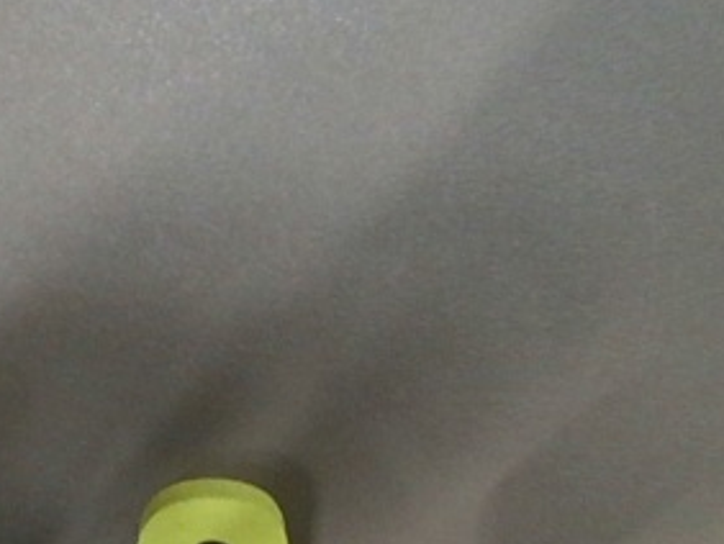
Prompt: Report the depth value at the spot at <304, 499>.
Response: 0.157 m.

Prompt: the depth at the spot at <340, 216>?
Response: 0.150 m.

Prompt: Estimate depth: the spot at <206, 142>.
Response: 0.145 m.

